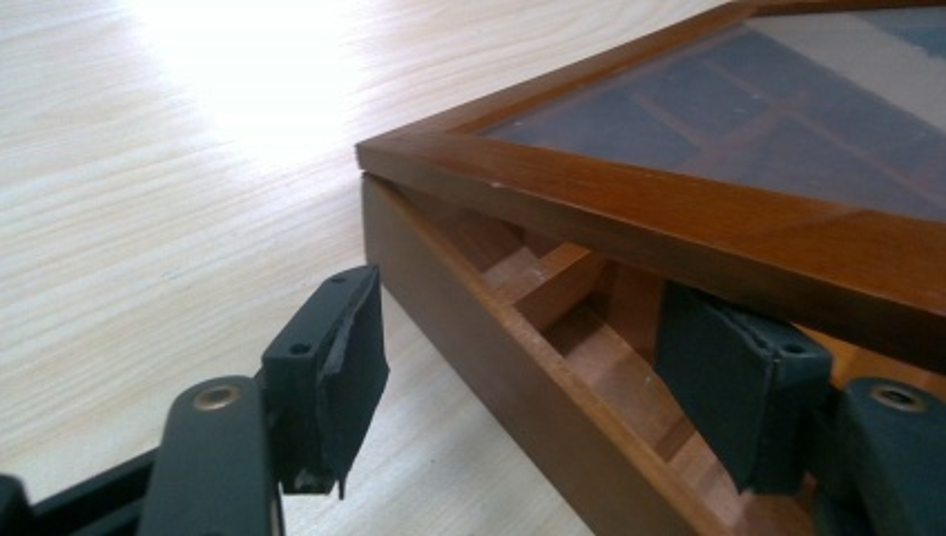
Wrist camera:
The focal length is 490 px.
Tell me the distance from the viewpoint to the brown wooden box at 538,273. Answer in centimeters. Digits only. 15.3
